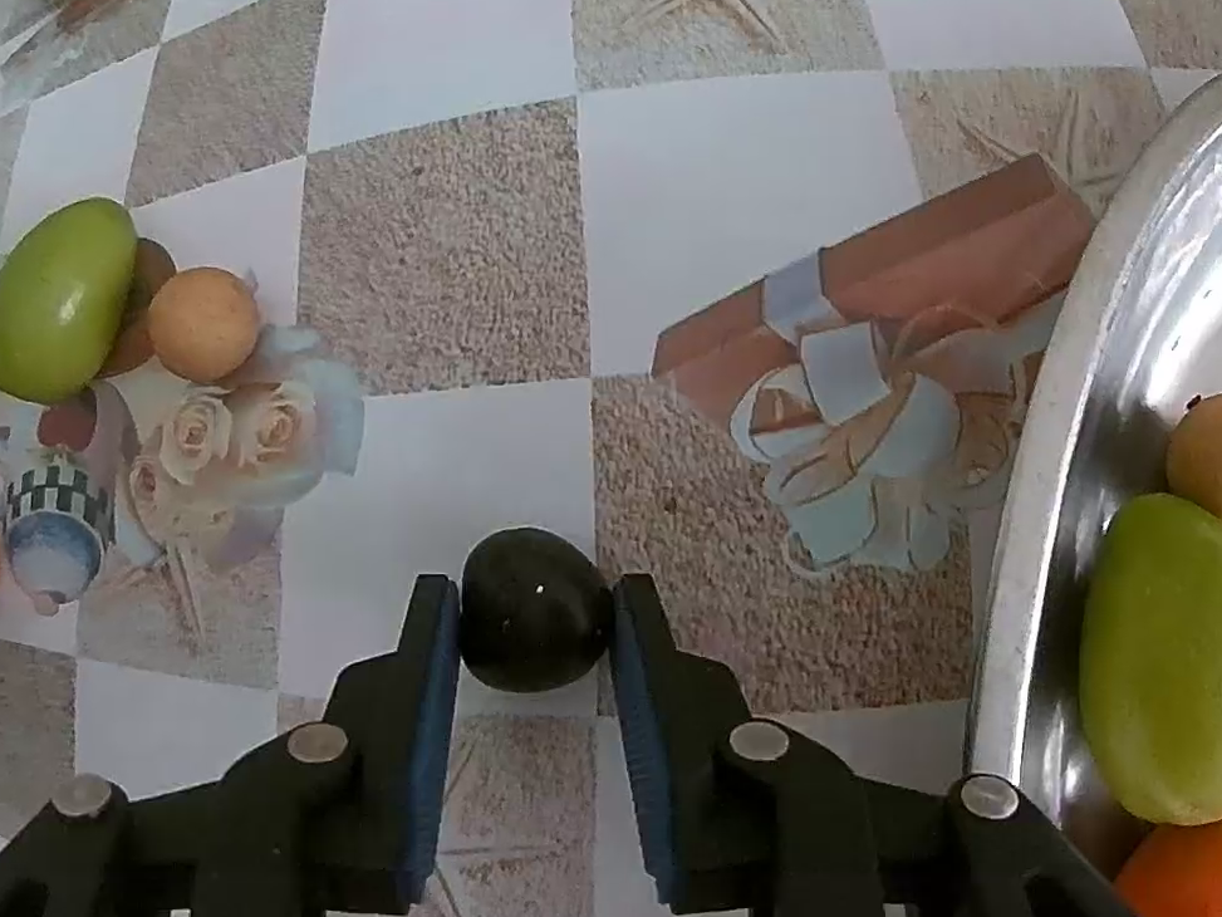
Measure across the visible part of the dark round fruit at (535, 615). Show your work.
True span: about 2.7 cm
Edges: (535, 528), (535, 692)
Span in pixels = 692 - 528 = 164 px
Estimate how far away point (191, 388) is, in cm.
16.9
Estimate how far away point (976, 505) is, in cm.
11.4
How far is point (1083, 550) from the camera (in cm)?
9.5
